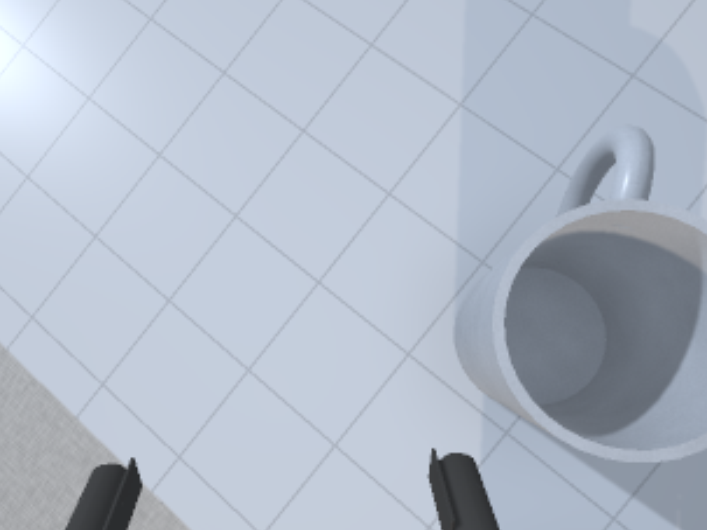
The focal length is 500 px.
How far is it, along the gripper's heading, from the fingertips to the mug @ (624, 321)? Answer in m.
Something like 0.078 m.

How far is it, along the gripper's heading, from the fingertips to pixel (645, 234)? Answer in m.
Something like 0.047 m.

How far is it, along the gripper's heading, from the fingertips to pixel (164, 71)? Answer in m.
Something like 0.206 m.

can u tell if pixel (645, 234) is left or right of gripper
Pixel (645, 234)? right.

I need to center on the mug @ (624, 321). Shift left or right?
Hmm, right.

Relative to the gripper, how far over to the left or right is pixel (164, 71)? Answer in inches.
Probably 2.8 in left.

